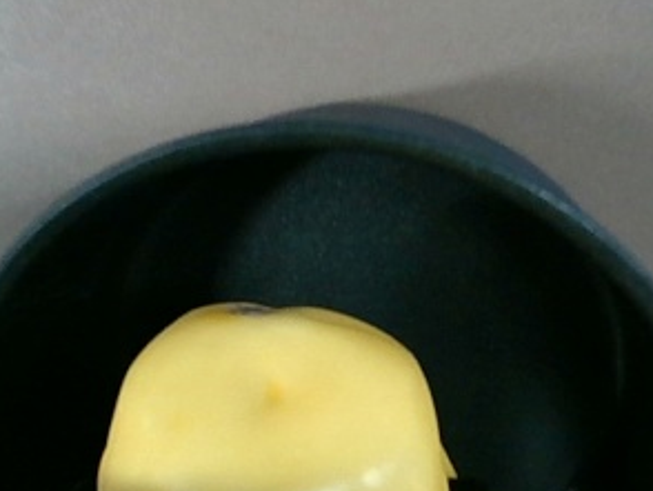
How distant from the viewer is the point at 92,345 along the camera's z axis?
0.807ft

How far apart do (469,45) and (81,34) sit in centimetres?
11.2

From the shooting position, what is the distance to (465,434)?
0.849 ft

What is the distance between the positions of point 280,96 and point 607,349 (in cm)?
11.7

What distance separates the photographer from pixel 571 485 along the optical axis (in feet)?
0.84

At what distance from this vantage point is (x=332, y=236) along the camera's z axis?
0.25m

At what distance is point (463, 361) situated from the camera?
0.25m

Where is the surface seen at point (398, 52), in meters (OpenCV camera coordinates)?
(0.020, -0.054, 0.236)

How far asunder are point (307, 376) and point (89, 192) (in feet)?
0.18

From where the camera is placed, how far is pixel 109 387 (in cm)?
25.5

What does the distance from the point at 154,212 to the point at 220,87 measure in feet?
0.14

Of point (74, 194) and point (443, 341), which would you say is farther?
point (443, 341)

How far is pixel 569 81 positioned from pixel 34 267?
14.5 centimetres

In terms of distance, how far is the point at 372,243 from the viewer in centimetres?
24.8

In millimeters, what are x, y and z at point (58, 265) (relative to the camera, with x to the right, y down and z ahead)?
(-62, 5, 201)

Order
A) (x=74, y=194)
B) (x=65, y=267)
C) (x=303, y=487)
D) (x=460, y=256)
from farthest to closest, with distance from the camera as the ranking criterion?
(x=460, y=256) > (x=65, y=267) > (x=74, y=194) > (x=303, y=487)

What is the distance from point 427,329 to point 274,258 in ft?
0.16

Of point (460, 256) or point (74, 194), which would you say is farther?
point (460, 256)

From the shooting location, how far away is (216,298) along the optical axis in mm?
262

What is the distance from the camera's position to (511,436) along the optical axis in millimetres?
256

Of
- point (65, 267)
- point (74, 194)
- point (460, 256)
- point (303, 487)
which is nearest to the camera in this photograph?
point (303, 487)

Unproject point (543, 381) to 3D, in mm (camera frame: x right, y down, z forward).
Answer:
(63, 39, 250)

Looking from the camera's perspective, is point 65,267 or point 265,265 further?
point 265,265
